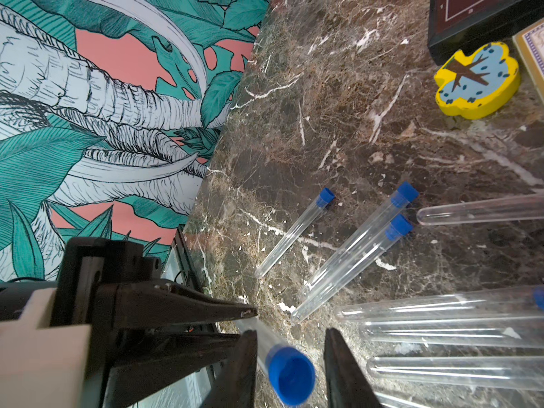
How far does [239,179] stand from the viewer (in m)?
0.476

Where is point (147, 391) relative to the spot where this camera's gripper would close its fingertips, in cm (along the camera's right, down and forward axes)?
(-7.2, 3.8, 2.8)

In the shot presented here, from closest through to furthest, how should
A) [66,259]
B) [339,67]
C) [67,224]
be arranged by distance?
[66,259] → [339,67] → [67,224]

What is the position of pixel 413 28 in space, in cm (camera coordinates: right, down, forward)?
(15.1, -17.3, 23.6)

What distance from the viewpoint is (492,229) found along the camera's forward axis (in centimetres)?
14.6

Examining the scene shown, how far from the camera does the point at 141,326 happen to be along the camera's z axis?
0.124 meters

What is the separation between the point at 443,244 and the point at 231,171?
0.425m

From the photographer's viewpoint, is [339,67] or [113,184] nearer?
[339,67]

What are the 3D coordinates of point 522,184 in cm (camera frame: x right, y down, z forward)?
(16.6, -1.2, 14.0)

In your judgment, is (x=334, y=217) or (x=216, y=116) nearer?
(x=334, y=217)

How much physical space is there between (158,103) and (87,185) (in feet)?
0.819

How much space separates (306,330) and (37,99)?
0.652 meters

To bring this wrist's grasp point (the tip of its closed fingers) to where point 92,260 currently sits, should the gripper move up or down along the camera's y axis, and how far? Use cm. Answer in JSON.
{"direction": "up", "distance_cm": 2.4}

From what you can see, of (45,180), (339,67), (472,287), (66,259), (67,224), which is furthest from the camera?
(67,224)

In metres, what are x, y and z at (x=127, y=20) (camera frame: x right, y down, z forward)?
(-0.306, -0.365, 0.519)

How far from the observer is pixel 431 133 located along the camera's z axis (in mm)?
195

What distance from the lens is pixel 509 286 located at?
0.133m

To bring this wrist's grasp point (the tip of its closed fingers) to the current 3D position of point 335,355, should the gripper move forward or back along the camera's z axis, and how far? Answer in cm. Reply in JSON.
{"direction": "back", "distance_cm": 2.0}

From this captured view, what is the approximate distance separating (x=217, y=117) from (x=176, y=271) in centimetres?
41.0

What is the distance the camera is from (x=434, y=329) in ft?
0.514

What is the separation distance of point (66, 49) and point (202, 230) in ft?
1.407

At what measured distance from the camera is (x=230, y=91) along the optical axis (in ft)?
2.170

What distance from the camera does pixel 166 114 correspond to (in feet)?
1.993

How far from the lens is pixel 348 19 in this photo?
327 mm

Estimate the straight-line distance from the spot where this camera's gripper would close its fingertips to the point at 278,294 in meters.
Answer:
0.212

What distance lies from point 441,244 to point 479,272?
0.028 m

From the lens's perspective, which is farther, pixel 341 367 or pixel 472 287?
pixel 472 287
